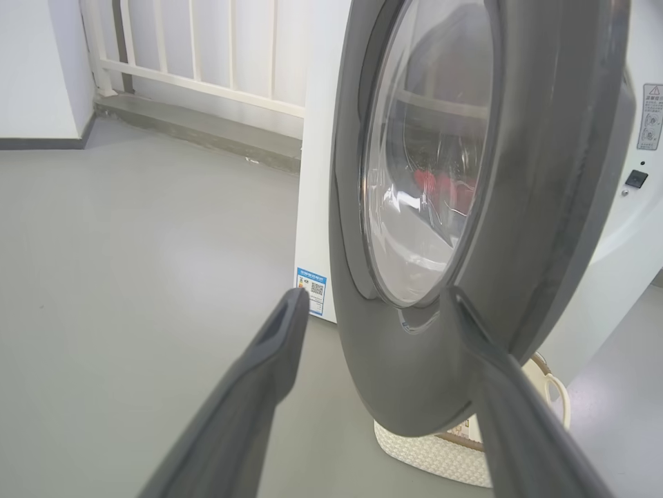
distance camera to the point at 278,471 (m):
0.52
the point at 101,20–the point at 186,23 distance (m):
0.47
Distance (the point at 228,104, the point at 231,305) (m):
1.26
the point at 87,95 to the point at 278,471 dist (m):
1.91
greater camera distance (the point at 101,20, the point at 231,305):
point at 101,20
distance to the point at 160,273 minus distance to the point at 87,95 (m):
-0.79
